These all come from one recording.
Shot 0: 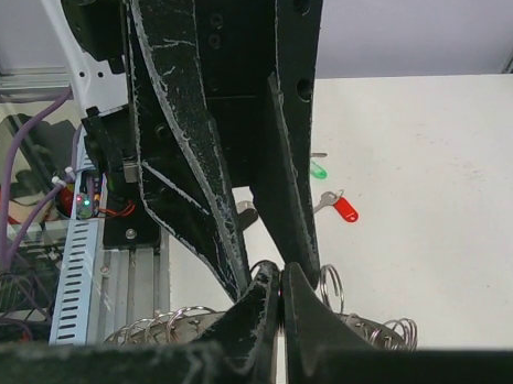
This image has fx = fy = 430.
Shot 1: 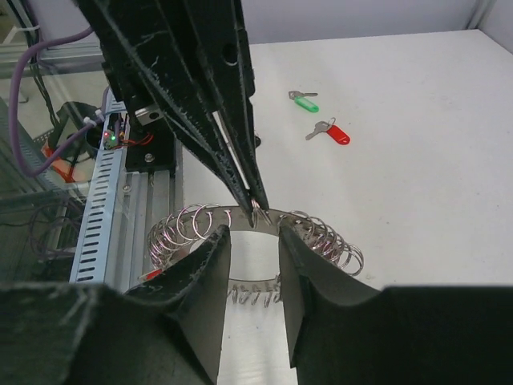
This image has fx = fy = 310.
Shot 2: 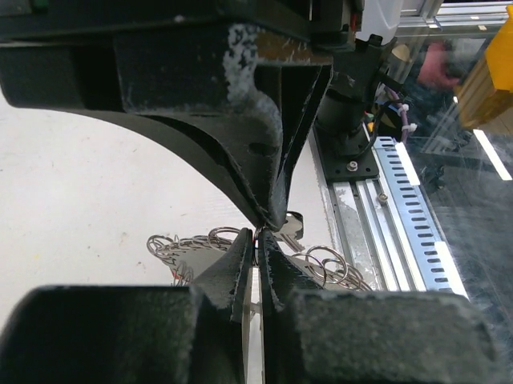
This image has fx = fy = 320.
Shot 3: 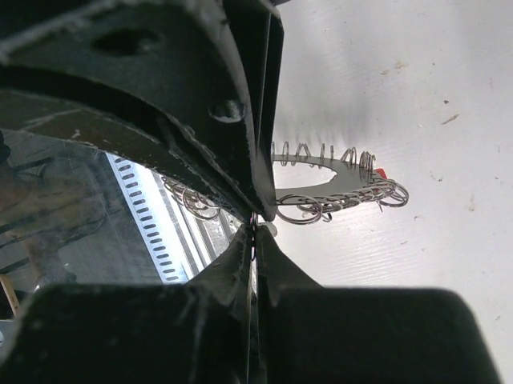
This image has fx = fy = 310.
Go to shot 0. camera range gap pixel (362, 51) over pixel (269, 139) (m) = 0.666
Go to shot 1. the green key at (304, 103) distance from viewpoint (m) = 0.540
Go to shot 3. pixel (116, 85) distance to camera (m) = 0.051
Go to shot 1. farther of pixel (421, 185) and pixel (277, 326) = pixel (421, 185)
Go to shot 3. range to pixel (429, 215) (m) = 0.309
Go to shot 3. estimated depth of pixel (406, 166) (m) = 0.300
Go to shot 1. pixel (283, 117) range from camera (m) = 0.520
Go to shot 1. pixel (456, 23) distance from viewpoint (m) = 0.778
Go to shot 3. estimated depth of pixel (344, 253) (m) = 0.340
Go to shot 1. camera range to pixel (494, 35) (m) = 0.722
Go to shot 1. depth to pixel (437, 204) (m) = 0.410
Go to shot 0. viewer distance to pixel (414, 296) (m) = 0.510
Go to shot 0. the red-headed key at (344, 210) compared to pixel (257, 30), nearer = pixel (257, 30)
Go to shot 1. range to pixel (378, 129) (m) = 0.504
